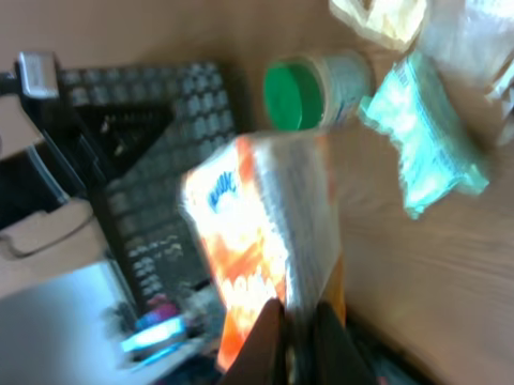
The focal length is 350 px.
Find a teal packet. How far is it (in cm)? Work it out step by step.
Location: (409, 112)
Edge pixels: (390, 73), (447, 191)
Size in the image = sqrt((447 - 390)^2 + (191 - 73)^2) = 131 px
Real size ≈ 10.5 cm
Distance = focal length * real size / size in the image = 350 * 10.5 / 131 = 28.1 cm
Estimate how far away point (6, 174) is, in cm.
29.0
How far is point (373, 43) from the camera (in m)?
0.31
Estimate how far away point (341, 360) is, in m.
0.06
